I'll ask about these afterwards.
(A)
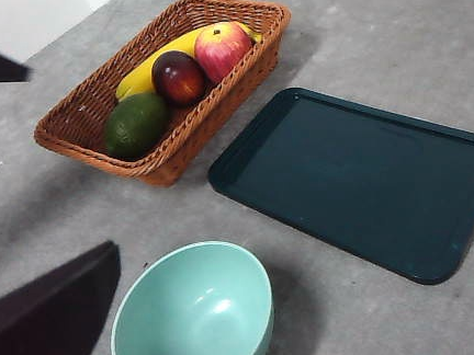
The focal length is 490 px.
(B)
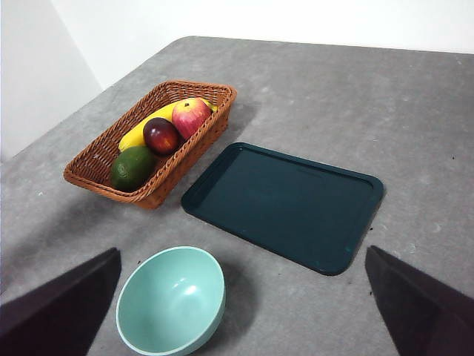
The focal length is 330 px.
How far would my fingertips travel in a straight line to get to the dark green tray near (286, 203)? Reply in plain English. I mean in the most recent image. roughly 35.8 centimetres
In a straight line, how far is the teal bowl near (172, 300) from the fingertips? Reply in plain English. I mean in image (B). Around 31.2 centimetres, I'd say.
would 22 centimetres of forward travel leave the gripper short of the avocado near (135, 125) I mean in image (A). yep
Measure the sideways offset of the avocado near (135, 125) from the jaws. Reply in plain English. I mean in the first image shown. Roughly 17.8 centimetres left.
